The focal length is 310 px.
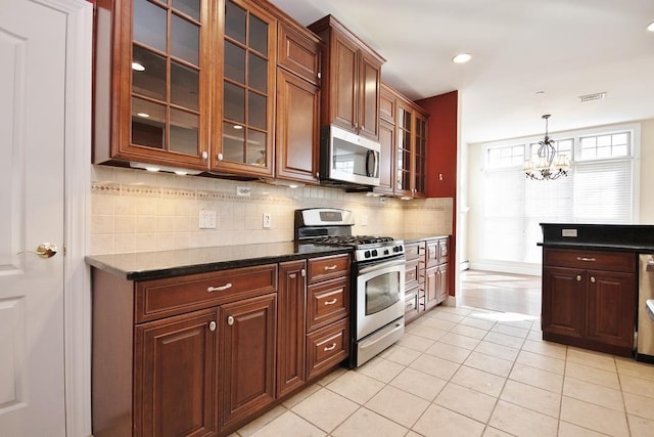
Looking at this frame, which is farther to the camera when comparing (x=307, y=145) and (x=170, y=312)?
(x=307, y=145)

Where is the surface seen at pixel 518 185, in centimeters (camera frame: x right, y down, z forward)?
(384, -66, 627)

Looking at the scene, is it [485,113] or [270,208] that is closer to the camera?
[270,208]

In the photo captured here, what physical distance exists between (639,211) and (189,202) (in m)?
6.72

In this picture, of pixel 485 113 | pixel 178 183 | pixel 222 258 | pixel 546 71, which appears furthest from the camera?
pixel 485 113

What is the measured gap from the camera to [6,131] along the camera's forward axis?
1.39 m

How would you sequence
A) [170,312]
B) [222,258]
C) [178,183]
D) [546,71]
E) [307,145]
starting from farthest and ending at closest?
[546,71]
[307,145]
[178,183]
[222,258]
[170,312]

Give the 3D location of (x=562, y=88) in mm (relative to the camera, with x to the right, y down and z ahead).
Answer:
(2904, -1600, 3857)

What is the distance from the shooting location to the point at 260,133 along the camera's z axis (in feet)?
6.68

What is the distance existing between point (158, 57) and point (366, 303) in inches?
79.1

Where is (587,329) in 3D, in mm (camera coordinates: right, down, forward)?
(2242, 952, 2697)

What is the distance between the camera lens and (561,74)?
136 inches

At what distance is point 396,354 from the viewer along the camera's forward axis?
257 centimetres

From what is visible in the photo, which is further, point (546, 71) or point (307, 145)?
point (546, 71)

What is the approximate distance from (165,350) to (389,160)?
110 inches

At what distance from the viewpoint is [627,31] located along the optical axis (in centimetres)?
261

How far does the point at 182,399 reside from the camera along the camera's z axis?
1349mm

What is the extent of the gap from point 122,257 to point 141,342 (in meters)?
0.55

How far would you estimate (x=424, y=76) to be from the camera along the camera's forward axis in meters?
3.56

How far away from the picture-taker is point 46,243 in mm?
1484

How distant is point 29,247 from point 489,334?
3516mm

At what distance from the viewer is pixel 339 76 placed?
2.54 metres

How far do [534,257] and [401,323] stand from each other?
186 inches
